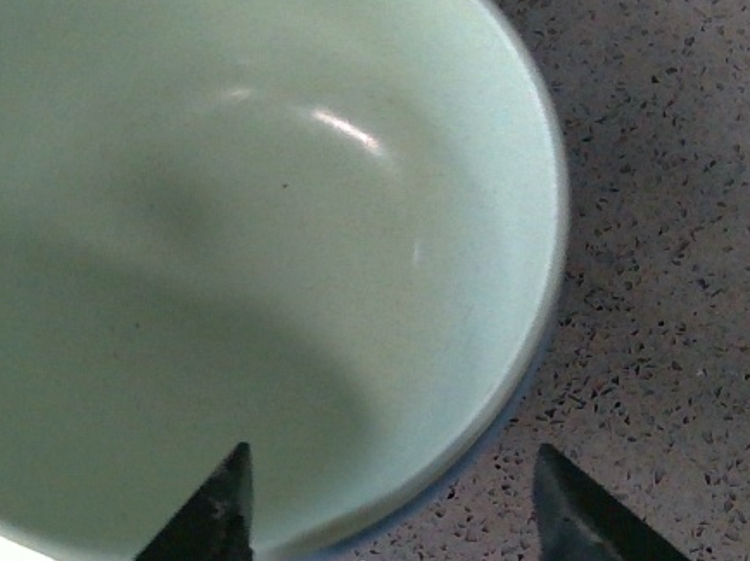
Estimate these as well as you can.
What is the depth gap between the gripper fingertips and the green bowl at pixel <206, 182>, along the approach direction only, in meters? 0.106 meters forward.
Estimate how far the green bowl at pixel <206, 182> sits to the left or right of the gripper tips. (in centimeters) 4.1 centimeters left to line up with the green bowl at pixel <206, 182>.
